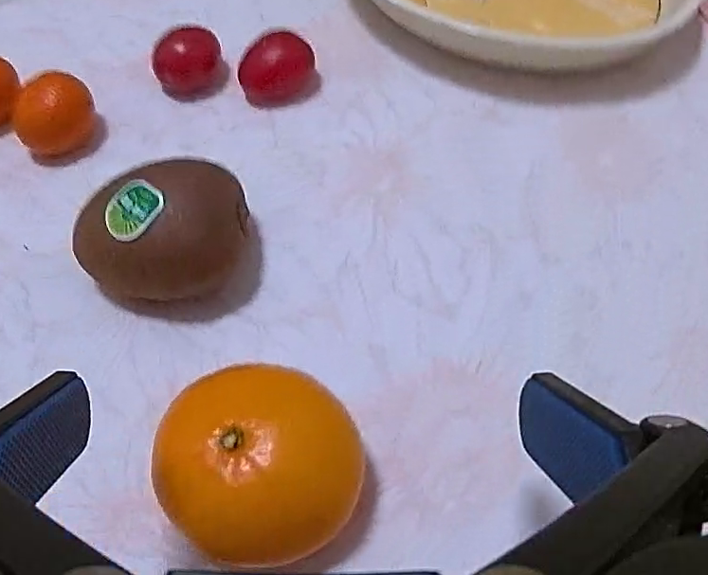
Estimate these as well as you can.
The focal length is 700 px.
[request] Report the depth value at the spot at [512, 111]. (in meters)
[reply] The spot at [512, 111] sits about 0.299m away.
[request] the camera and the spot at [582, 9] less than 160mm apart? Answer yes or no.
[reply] No
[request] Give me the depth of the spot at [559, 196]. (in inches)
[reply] 10.8in, roughly.
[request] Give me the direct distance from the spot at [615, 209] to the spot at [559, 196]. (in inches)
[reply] Roughly 0.9in.
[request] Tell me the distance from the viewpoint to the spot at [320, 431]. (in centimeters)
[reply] About 18.4cm from the camera.
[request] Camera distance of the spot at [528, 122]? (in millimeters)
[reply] 297mm, roughly.
